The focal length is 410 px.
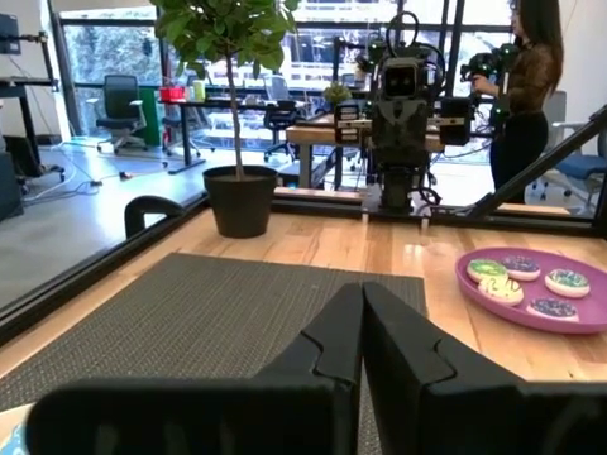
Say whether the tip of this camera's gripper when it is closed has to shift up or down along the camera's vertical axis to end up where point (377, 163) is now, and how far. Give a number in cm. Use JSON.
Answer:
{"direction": "up", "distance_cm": 13.0}

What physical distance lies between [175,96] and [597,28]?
3785 millimetres

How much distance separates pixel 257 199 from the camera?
0.636m

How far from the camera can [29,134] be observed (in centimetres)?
378.3

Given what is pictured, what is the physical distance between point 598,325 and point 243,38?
1.804ft

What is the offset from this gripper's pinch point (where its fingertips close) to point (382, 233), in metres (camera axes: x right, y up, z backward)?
(0.115, 0.011, -0.564)

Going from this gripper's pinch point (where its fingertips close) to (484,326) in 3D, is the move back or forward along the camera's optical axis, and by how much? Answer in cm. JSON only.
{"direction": "forward", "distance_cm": 30.6}

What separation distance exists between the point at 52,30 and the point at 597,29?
492.3cm

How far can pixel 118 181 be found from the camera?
4.176 meters

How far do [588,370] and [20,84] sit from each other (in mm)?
4408

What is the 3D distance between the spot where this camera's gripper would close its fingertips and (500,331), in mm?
360

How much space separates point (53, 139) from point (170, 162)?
113.7 cm

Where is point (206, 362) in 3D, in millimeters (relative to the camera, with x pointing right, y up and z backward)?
(-84, -118, -362)

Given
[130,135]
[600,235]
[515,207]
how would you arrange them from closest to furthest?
[600,235], [515,207], [130,135]

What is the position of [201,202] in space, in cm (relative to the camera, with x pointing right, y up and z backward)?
(-18.8, 4.6, -77.6)

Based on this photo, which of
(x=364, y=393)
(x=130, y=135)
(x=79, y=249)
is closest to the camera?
(x=364, y=393)

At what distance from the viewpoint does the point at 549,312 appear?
430mm

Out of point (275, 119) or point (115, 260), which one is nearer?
point (115, 260)

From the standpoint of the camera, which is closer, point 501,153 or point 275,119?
point 501,153

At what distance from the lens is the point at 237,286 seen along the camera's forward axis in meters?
0.497

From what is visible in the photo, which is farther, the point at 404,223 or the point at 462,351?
the point at 404,223

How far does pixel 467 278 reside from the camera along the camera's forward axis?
1.629 ft

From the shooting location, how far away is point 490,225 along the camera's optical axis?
0.690 m

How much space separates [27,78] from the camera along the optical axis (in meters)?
3.630

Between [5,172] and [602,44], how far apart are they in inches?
185.90

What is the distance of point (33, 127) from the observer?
3.919 metres

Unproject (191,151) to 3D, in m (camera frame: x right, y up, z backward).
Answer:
(-1.233, 0.847, -4.628)
